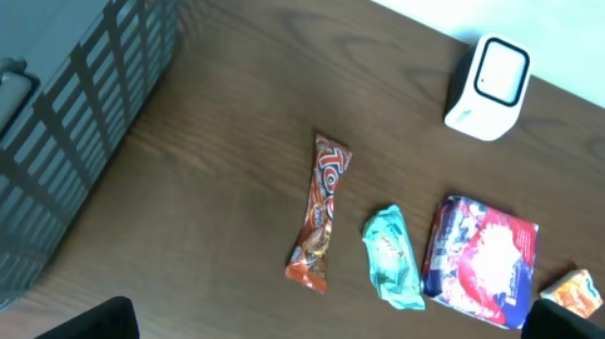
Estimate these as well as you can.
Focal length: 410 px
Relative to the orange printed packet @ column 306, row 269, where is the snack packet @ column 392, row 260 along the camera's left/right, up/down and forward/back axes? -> Right 3.8 in, then up 0.2 in, then forward 0.8 in
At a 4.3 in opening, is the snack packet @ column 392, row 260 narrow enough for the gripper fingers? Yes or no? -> Yes
